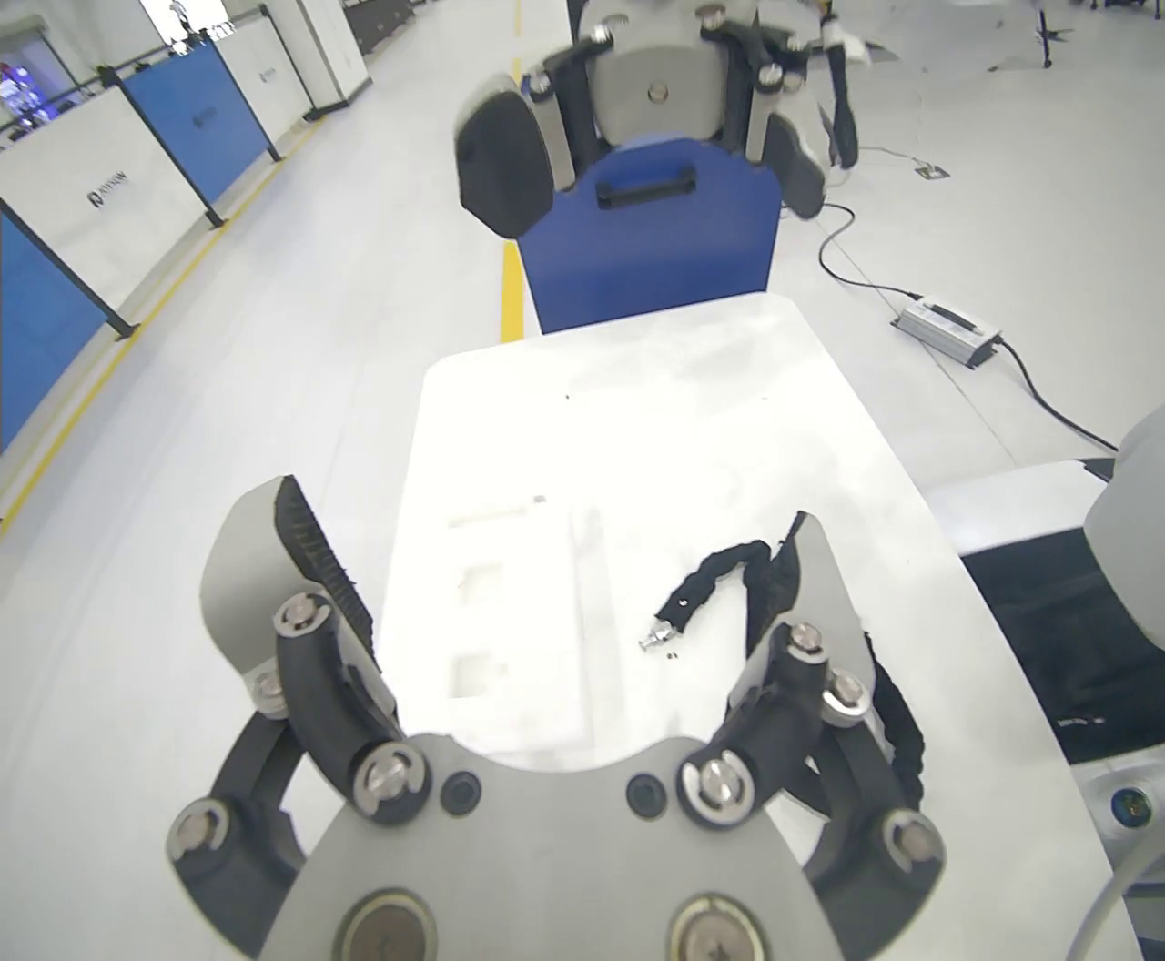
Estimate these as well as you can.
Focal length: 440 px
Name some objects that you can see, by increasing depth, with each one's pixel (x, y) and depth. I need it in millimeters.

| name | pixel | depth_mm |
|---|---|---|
| black sleeved cable | [902, 732] | 324 |
| black sleeved cable | [698, 586] | 426 |
| blue barrier panel | [671, 223] | 651 |
| silver power adapter | [963, 338] | 1226 |
| blue barrier panel | [193, 103] | 3116 |
| white barrier panel | [254, 55] | 3766 |
| white barrier panel | [336, 38] | 4313 |

